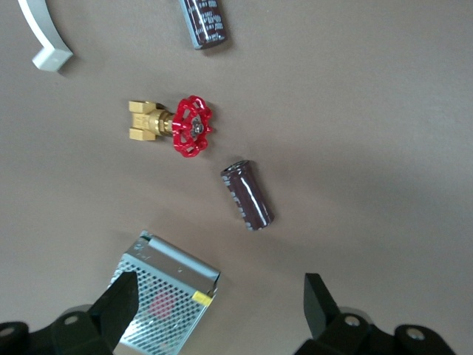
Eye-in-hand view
Camera distance of the red-handled brass valve at (x=181, y=127), in centimetres? Roughly is fine.

23 centimeters

Looking at the picture, what's the actual width of the dark brown electrolytic capacitor at (x=247, y=194), in centimetres? Roughly is fine.

3 centimeters

Quick question, how long is the dark brown electrolytic capacitor at (x=247, y=194), in centimetres? Roughly is fine.

7 centimeters

Give me the range from the camera to the perforated metal box at (x=159, y=289). I need it in centimetres. Roughly is fine.

29 centimeters

